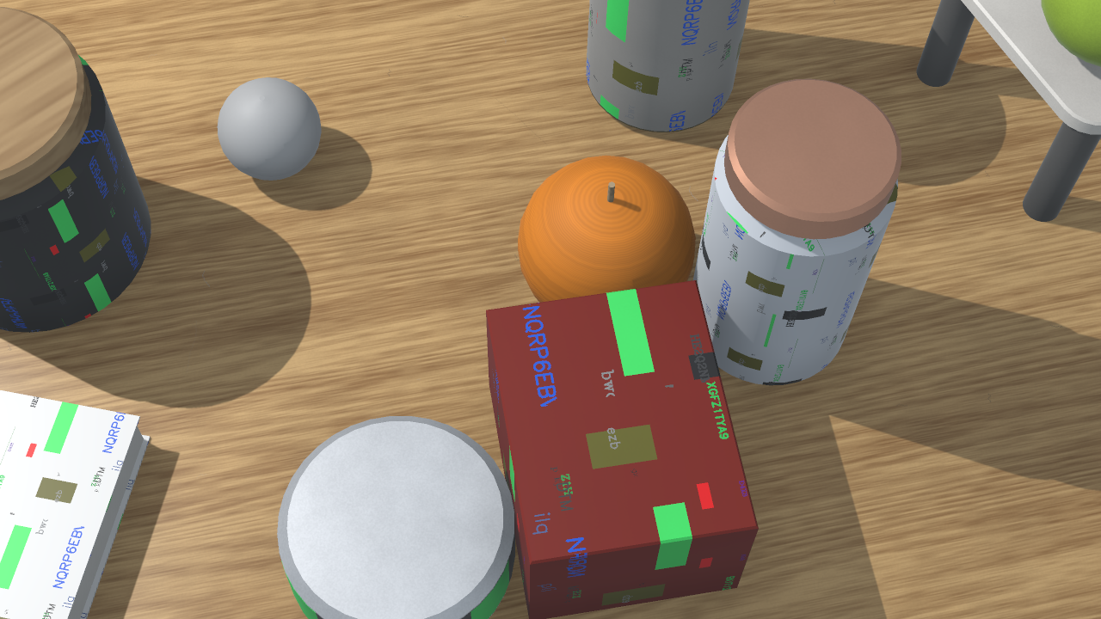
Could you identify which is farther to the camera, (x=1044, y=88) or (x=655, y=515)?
(x=1044, y=88)

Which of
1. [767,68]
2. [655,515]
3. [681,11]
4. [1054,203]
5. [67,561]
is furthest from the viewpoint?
[767,68]

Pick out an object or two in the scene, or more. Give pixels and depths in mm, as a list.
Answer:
- jar [794, 227]: 520 mm
- can [397, 524]: 554 mm

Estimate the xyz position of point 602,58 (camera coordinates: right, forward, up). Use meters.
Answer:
(0.022, 0.655, 0.106)

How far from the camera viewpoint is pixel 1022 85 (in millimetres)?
697

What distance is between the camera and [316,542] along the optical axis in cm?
55.1

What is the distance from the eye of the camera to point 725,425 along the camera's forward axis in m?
0.55

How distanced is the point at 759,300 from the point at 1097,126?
15.6cm

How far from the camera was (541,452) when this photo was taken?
0.54m

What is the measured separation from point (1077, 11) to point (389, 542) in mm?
320

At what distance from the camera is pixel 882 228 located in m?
0.54

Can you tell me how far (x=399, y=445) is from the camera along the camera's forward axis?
0.57 meters

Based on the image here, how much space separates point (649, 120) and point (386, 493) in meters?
0.21

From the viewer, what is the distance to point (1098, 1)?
0.57 meters

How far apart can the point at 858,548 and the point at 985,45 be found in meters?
0.26

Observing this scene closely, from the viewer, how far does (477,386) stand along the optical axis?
0.62 meters

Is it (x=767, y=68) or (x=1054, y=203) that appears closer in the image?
(x=1054, y=203)

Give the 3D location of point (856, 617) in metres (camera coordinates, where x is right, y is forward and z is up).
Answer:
(0.113, 0.577, -0.114)
